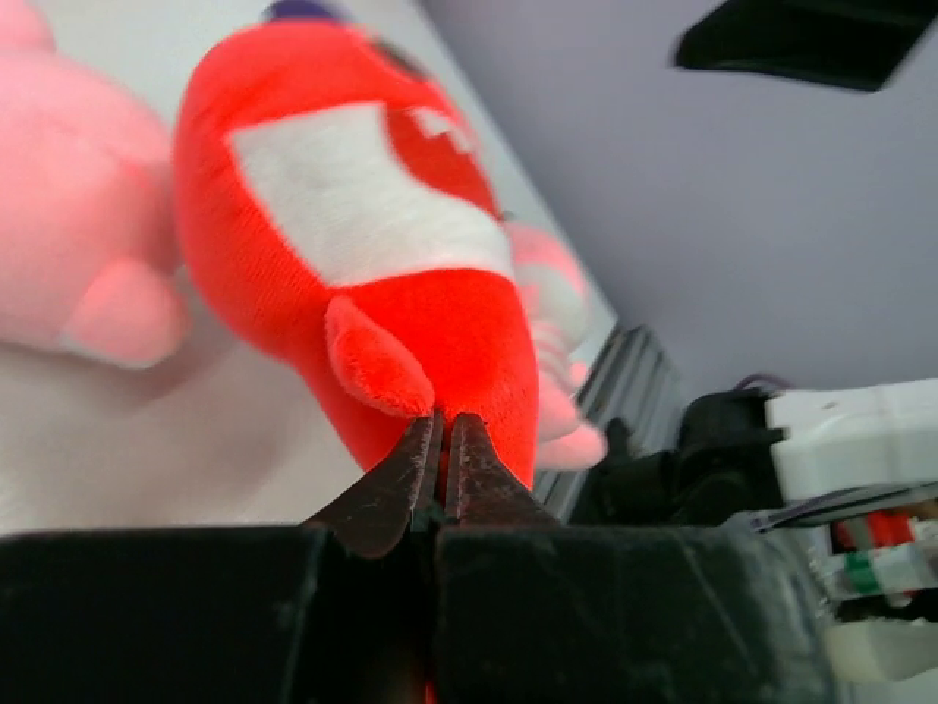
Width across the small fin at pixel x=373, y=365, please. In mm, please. 18mm
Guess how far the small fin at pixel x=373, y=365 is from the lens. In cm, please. 14.0cm
